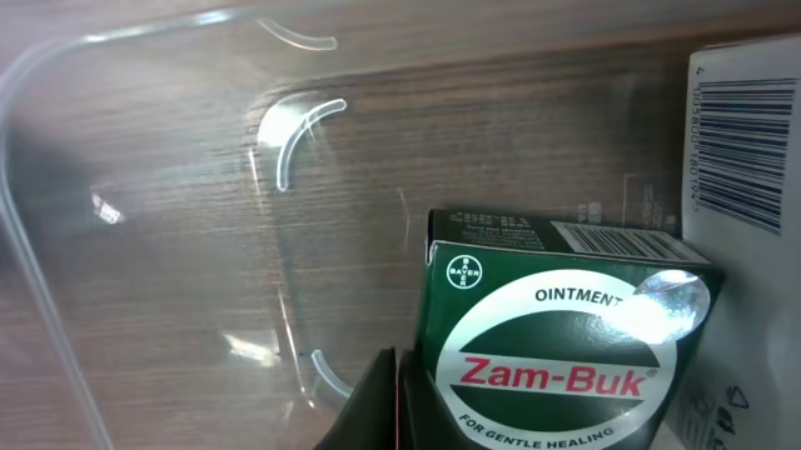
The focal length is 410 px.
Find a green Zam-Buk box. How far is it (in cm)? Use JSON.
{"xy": [555, 380], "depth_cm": 9.4}
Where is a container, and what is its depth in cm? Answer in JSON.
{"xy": [240, 141], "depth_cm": 11.7}
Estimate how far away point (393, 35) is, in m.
0.105
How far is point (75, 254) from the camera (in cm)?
13.3
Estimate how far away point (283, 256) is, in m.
0.127
